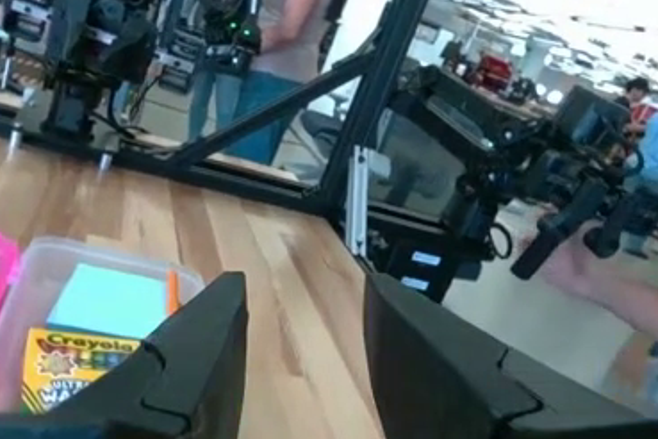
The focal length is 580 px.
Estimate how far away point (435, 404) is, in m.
0.074
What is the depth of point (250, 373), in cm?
41.5
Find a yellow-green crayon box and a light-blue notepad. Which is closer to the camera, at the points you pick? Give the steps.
Yellow-green crayon box: pixel (70, 357), depth ≈ 31.5 cm
Light-blue notepad: pixel (109, 302), depth ≈ 39.0 cm
Depths: 31.5 < 39.0
Answer: yellow-green crayon box
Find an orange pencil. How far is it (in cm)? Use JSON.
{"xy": [173, 277], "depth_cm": 43.6}
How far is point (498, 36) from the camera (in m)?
3.882
